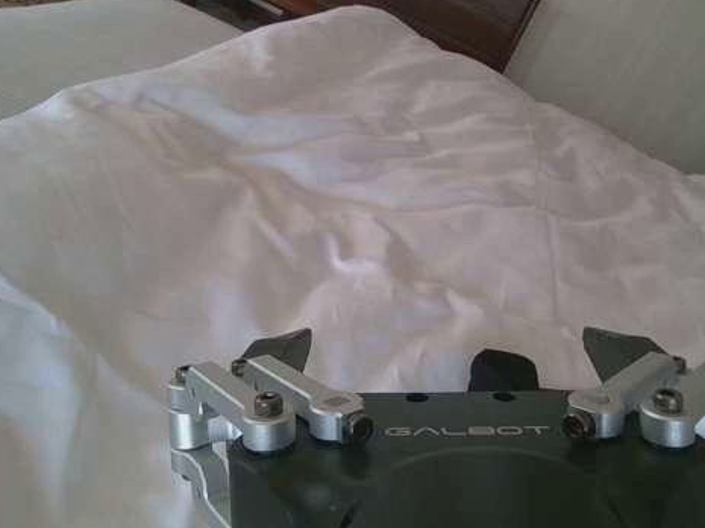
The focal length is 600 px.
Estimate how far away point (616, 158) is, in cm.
125.9
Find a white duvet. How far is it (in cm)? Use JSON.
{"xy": [328, 173], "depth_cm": 62.1}
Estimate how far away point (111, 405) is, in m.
0.27
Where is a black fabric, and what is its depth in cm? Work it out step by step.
Pixel: (499, 370)
Opposite edges: (470, 370), (535, 370)
Apparent size = 535 − 470 = 65 px
True size ≈ 4.5 cm
Depth = focal length × true size ÷ apparent size = 600 × 4.5 ÷ 65 = 41.5 cm
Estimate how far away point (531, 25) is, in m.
3.34
